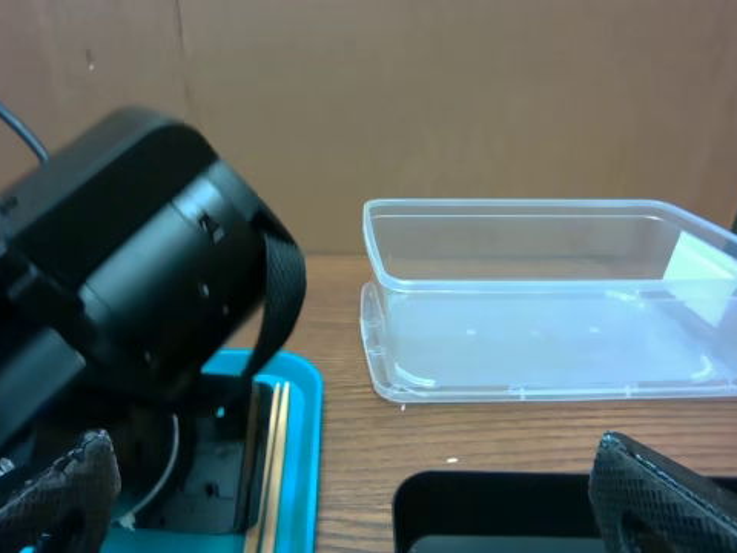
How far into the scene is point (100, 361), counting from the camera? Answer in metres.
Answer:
0.125 metres
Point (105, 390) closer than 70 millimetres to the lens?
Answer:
No
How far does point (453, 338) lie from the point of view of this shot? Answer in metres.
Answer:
0.373 metres
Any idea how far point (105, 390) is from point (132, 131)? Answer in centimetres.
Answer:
6.9 centimetres
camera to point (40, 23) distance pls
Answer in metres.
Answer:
0.500 metres
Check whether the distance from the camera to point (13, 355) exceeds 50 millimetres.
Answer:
Yes
